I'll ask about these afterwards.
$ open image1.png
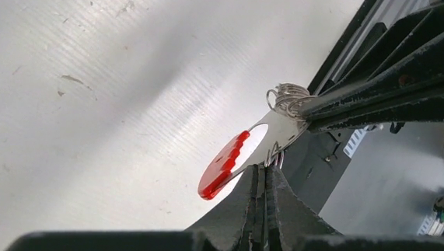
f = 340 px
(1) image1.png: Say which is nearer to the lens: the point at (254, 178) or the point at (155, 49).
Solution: The point at (254, 178).
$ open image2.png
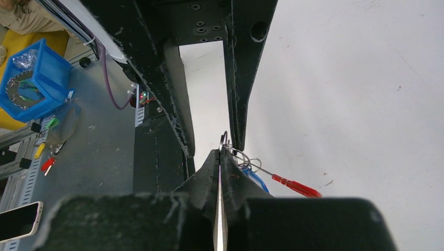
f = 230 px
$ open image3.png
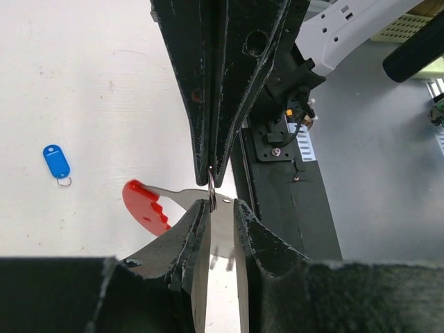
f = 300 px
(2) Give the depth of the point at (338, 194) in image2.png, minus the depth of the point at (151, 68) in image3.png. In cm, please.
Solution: -12.8 cm.
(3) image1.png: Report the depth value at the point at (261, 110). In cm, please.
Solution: 43.5 cm.
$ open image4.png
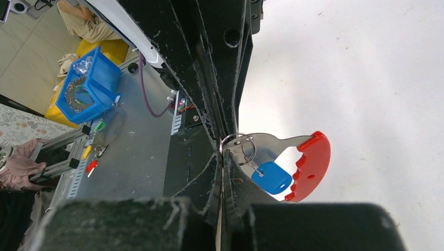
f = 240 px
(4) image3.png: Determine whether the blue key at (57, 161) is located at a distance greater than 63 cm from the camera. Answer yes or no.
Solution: No.
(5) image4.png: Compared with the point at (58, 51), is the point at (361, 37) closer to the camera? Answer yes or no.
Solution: Yes.
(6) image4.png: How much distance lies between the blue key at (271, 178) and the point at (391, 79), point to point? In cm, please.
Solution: 34.1 cm.
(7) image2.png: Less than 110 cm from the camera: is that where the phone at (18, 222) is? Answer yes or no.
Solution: Yes.
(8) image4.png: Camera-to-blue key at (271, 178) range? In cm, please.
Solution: 16.6 cm.
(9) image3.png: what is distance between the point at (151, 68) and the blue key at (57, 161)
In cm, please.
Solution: 20.6 cm.
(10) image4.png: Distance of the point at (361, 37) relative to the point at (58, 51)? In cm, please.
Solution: 313.8 cm.
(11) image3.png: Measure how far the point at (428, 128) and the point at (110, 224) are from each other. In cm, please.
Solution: 67.6 cm.
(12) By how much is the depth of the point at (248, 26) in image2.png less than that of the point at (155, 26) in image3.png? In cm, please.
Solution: 42.0 cm.
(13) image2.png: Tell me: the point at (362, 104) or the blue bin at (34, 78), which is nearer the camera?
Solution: The point at (362, 104).
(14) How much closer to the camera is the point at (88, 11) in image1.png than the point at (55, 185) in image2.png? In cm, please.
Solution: 27.0 cm.
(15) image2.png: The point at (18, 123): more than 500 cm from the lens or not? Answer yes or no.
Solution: No.
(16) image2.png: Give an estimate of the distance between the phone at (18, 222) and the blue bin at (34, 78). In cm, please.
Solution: 39.9 cm.
